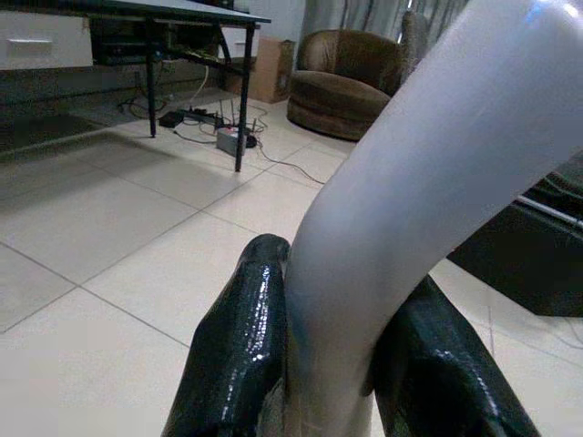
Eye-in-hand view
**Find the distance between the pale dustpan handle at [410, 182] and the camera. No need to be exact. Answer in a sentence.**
Along the camera's viewing axis, the pale dustpan handle at [410, 182] is 6 cm out.

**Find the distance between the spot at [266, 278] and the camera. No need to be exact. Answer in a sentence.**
Along the camera's viewing axis, the spot at [266, 278] is 6 cm out.

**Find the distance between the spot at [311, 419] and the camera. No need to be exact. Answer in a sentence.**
Along the camera's viewing axis, the spot at [311, 419] is 8 cm out.

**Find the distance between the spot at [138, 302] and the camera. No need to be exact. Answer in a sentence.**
Along the camera's viewing axis, the spot at [138, 302] is 90 cm out.

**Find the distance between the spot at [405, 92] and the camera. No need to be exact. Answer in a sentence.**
Along the camera's viewing axis, the spot at [405, 92] is 6 cm out.

